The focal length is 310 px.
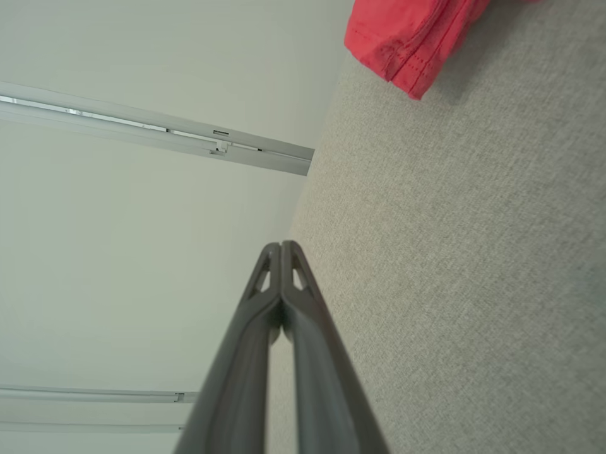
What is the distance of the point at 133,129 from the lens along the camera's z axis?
0.663m

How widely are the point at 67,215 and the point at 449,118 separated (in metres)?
0.862

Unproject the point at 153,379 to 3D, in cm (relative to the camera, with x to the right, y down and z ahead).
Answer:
(-55.9, 57.5, 110.8)

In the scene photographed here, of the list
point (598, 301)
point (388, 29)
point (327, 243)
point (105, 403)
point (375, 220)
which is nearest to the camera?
point (598, 301)

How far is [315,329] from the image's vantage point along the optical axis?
7.2 centimetres

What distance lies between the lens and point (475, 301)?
17.1cm

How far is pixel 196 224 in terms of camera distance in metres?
0.813

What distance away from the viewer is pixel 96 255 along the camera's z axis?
2.616 feet

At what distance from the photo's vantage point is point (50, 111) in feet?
1.986

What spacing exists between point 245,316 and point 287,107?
703 millimetres

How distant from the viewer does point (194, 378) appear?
1142 mm

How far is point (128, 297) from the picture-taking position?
891 mm

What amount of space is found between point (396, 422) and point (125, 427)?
1288mm

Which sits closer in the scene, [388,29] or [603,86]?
[603,86]

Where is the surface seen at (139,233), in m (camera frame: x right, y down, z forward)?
(-0.435, 0.018, 0.791)

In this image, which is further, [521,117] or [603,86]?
[521,117]

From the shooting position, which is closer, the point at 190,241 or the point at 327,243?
the point at 327,243

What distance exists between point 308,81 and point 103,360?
1.107m

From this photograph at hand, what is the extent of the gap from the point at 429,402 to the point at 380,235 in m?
0.116

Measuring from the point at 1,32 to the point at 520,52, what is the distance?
2.742 ft

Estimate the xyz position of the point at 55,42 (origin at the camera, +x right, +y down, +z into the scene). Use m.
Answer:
(-0.490, -0.369, 0.554)

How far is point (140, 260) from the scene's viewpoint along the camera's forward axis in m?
0.832

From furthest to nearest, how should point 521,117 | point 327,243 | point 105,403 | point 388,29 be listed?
point 105,403, point 327,243, point 388,29, point 521,117
